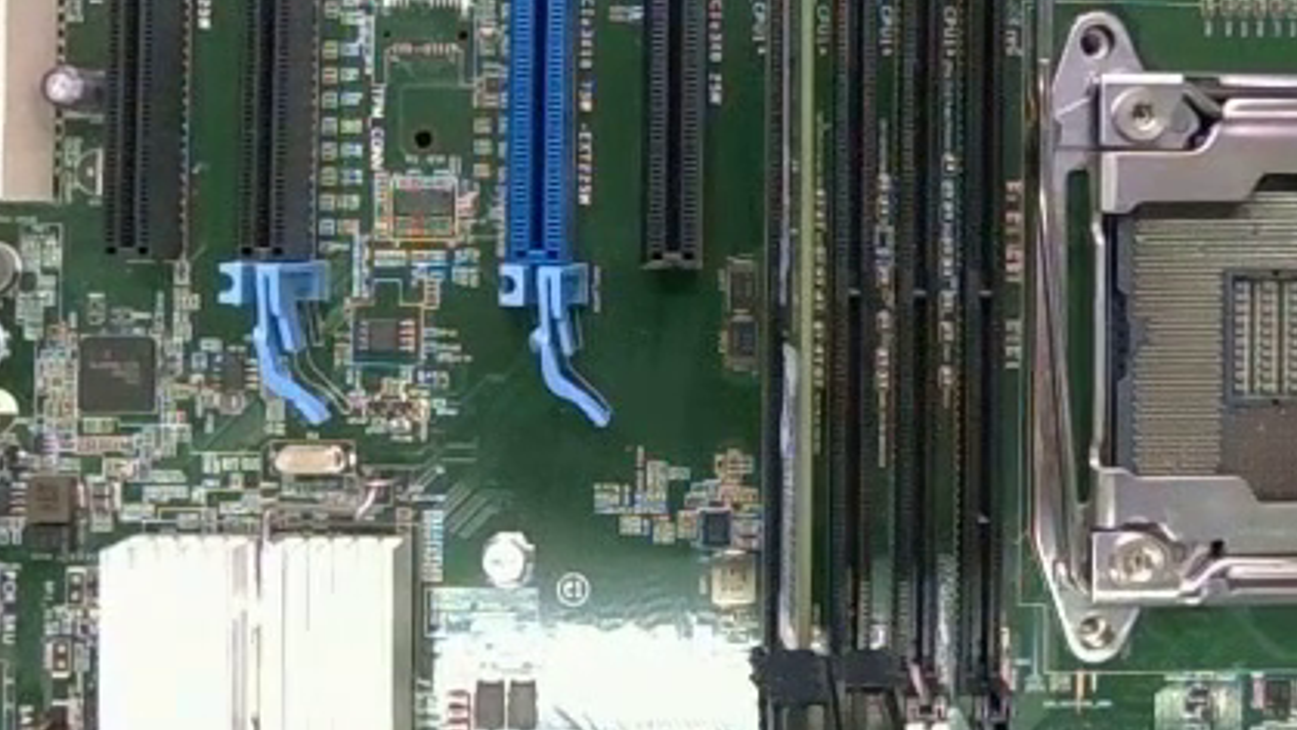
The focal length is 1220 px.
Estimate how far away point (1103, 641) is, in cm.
19.3
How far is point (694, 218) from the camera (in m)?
0.19
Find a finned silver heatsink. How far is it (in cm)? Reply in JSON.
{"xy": [255, 675], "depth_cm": 18.1}
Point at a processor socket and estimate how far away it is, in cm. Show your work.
Pixel: (1289, 332)
Edge pixels: (1287, 78), (1287, 601)
Size in the image = 601 - 78 = 523 px
True size ≈ 8.3 cm
Depth = focal length · true size / size in the image = 1220 · 8.3 / 523 = 19.4 cm
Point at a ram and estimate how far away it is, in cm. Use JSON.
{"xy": [800, 193], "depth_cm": 18.8}
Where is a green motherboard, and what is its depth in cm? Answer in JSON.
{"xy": [447, 505], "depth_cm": 19.1}
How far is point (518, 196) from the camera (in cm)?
18.5
